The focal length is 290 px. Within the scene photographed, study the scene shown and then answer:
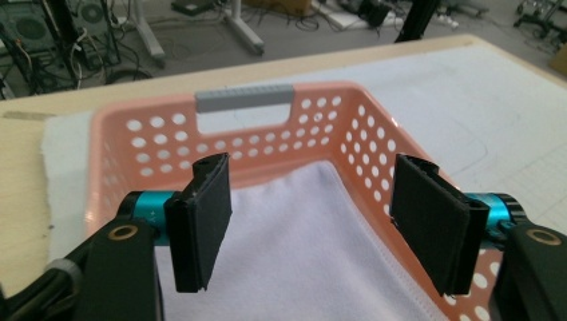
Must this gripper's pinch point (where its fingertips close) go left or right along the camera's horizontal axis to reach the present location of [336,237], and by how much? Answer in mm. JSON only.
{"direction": "right", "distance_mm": 35}

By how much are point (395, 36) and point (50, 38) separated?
2.193 m

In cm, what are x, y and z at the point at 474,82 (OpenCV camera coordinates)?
(32.7, -13.5, 49.5)

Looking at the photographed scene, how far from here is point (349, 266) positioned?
0.232 meters

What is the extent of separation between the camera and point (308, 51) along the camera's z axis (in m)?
1.881

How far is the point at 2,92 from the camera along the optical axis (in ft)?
3.304

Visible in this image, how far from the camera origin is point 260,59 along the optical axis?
1.699 m

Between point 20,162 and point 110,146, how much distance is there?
13.7 centimetres

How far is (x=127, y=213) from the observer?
75 millimetres

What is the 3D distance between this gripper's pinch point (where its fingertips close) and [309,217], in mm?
151

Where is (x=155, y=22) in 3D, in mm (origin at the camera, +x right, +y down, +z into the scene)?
(-806, -871, 1815)

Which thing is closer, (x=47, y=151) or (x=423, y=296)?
(x=423, y=296)

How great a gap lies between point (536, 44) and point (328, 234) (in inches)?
137.63

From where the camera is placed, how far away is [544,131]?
0.420 meters

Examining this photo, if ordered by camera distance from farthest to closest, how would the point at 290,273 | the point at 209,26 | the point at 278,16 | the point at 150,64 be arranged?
1. the point at 278,16
2. the point at 209,26
3. the point at 150,64
4. the point at 290,273

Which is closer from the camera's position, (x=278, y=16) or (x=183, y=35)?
(x=183, y=35)

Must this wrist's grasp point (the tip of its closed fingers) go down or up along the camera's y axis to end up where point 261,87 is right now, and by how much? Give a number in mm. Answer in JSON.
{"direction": "up", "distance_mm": 65}

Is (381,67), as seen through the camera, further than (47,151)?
Yes

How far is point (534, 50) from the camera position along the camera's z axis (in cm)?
254.0

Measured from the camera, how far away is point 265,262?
224 millimetres

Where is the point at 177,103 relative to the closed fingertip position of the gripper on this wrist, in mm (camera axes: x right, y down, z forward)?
(-87, -49, 97)

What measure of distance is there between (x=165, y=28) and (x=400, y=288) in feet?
6.466

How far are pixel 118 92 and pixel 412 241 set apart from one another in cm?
36.9

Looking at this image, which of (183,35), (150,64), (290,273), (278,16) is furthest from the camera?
(278,16)

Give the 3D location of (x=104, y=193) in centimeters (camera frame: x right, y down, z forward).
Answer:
(-10.3, 1.9, 16.6)

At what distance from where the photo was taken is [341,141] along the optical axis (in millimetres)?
288

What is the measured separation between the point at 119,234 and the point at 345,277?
197 mm
